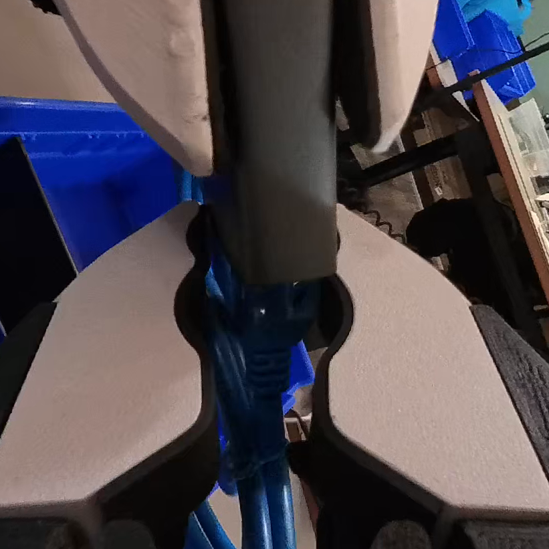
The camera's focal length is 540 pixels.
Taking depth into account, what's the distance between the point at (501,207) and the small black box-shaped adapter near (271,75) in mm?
1800
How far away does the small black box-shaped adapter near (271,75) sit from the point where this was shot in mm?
72
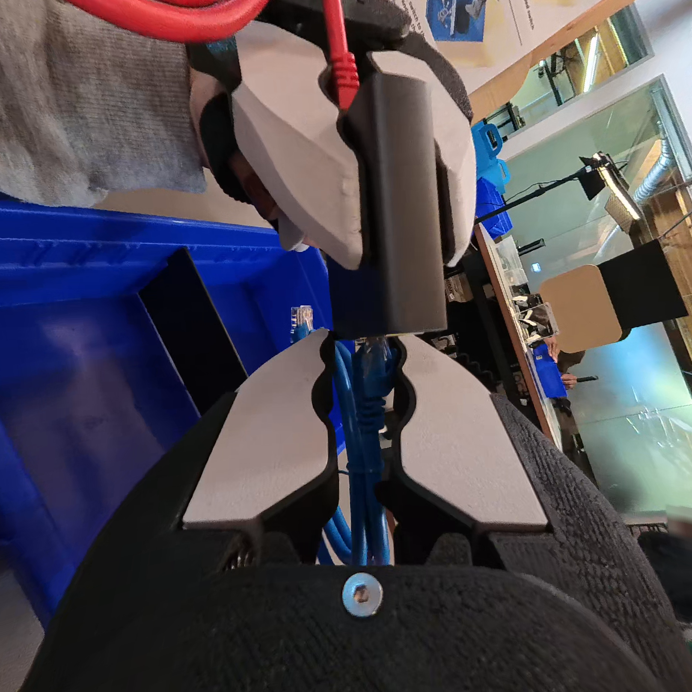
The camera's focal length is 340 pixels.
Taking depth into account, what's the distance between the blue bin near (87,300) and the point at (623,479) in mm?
4302
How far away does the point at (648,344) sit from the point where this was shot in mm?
3012
